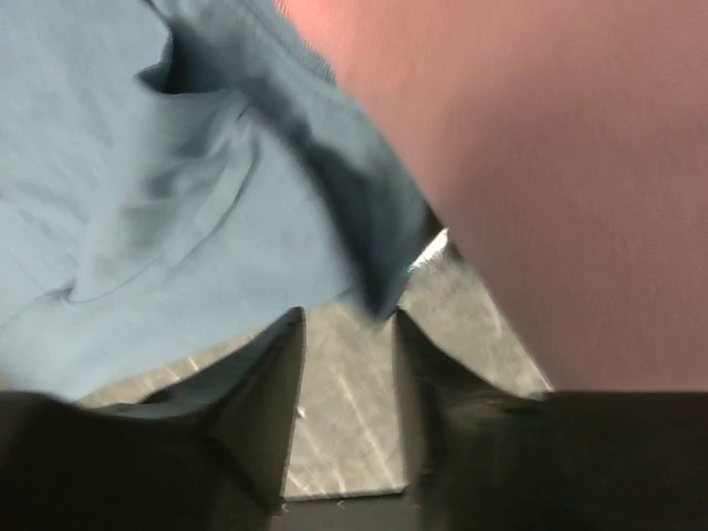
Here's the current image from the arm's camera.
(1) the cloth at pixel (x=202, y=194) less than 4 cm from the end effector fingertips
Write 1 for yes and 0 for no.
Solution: 0
